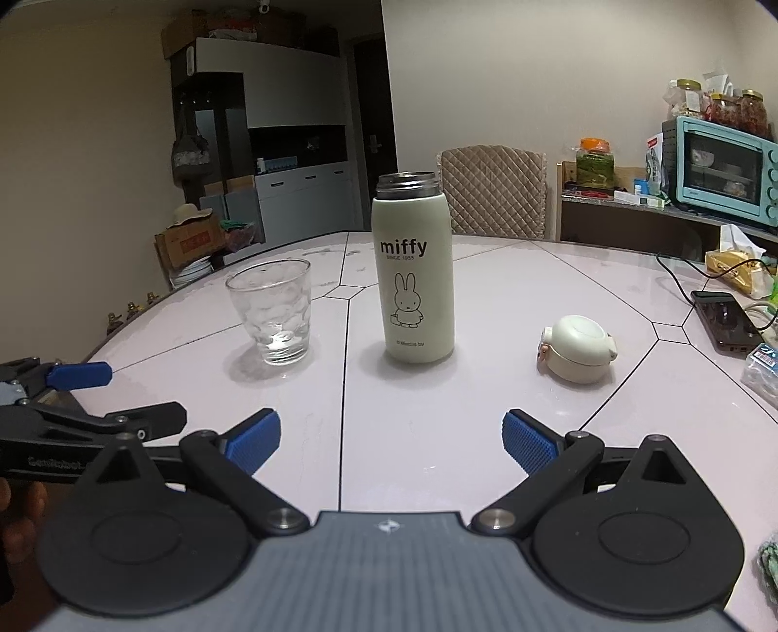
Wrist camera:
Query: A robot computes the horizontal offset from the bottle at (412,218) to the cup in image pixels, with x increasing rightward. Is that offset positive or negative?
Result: Negative
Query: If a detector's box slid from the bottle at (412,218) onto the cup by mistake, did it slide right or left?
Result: Left
